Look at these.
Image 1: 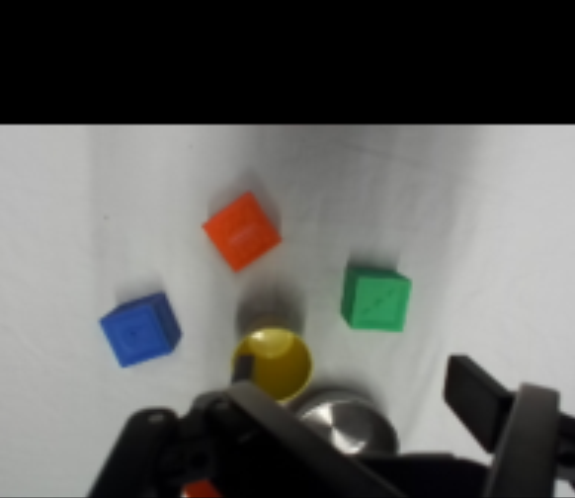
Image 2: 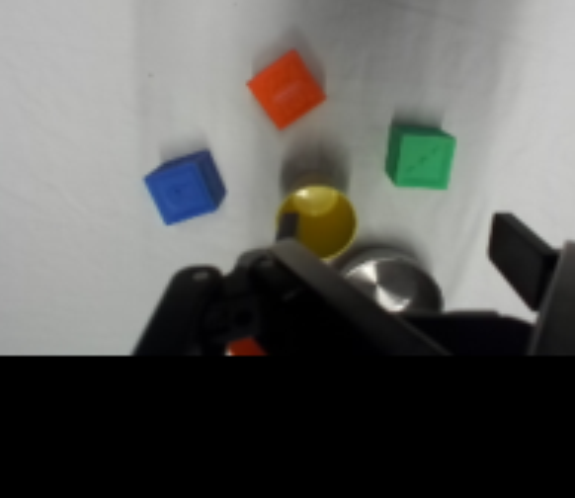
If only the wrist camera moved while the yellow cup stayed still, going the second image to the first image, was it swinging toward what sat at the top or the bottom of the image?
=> the top
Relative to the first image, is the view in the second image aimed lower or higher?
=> lower
